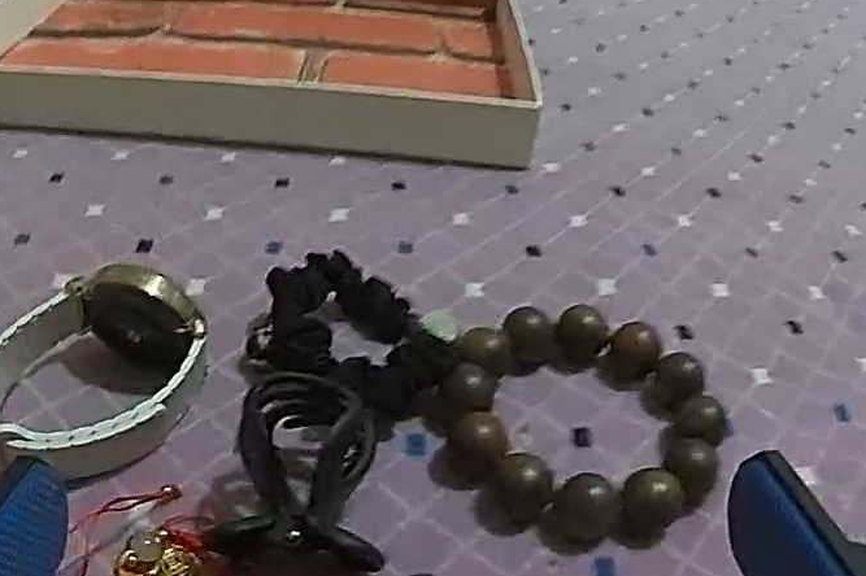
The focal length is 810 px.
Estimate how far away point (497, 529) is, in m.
0.219
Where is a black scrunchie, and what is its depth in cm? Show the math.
Location: (294, 340)
Edges: (271, 294), (447, 373)
Size in the image = √((447 − 271)² + (373 − 294)²) = 193 px
Physical size ≈ 6.4 cm
Distance from the camera = focal length × physical size ÷ size in the image = 810 × 6.4 ÷ 193 = 26.9 cm
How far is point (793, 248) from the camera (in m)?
0.351
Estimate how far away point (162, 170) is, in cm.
36.7
